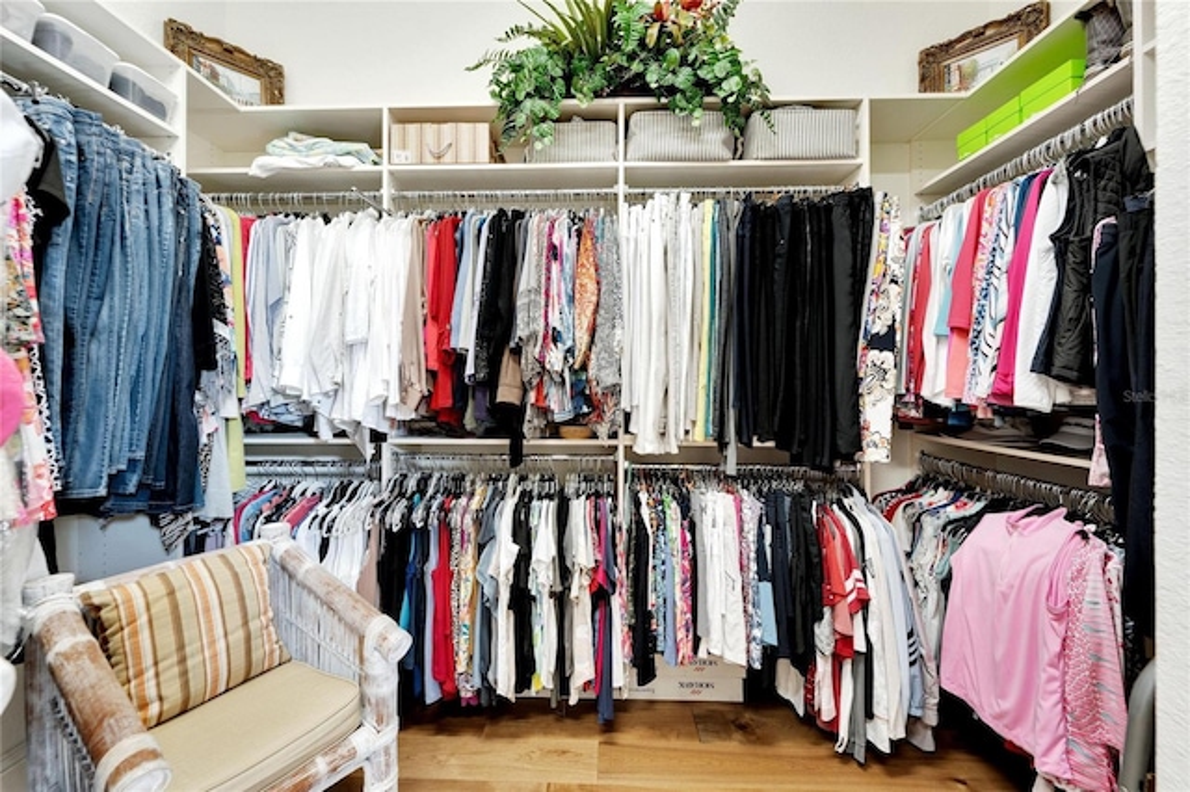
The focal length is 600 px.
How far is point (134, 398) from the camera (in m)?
1.376
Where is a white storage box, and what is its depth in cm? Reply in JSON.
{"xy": [692, 683], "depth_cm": 202.7}
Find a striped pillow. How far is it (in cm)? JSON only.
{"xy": [188, 631], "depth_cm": 134.0}
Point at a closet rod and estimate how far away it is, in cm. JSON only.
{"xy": [759, 469], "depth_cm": 202.8}
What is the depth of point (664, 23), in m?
1.874
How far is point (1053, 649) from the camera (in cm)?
138.1
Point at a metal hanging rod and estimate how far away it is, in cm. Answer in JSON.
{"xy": [750, 190], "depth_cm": 208.9}
